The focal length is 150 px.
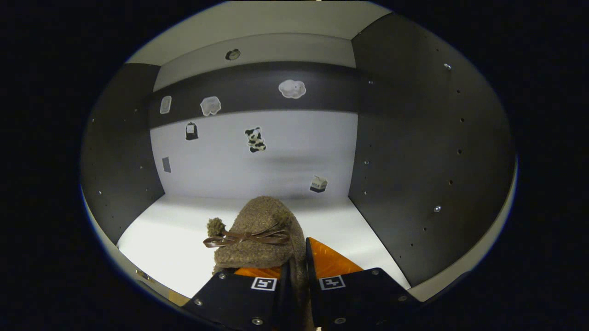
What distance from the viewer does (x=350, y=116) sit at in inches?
10.10

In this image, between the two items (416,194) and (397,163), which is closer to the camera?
(416,194)

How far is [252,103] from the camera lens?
23.2 centimetres

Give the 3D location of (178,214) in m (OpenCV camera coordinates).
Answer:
(-0.260, 0.114, 0.232)

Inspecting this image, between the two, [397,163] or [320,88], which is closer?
[397,163]

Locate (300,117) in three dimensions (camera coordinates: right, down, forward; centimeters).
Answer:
(0.9, -10.5, 25.0)

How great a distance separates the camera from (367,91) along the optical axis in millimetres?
199

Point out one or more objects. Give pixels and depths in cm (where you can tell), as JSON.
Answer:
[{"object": "fuzzy brown shoe", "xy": [255, 236], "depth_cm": 10.6}, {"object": "white shelf", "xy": [170, 239]}, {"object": "cabinet", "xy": [414, 138], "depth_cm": 11.9}]

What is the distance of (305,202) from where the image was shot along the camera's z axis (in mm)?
309

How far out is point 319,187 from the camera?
312mm

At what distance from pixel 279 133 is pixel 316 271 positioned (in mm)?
243

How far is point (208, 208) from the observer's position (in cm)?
27.1

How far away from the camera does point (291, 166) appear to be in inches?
11.31

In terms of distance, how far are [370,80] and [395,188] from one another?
7.97 inches

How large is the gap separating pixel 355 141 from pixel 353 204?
15.3cm

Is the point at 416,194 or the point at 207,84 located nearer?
the point at 416,194

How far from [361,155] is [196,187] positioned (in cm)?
37.7

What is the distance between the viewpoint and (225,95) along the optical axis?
219mm
